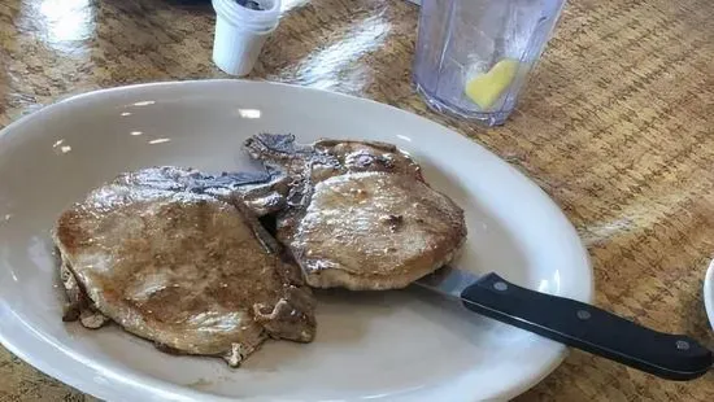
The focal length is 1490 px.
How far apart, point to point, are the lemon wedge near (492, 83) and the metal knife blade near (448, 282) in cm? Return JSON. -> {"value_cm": 24.2}
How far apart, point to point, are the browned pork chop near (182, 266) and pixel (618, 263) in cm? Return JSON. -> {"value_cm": 29.6}
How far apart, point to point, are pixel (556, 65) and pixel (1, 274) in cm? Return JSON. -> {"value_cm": 51.1}
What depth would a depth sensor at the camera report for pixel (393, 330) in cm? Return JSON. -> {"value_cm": 81.0}
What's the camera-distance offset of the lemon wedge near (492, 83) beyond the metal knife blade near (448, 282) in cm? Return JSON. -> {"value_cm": 20.3}
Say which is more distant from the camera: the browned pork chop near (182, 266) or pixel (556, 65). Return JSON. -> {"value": "pixel (556, 65)"}
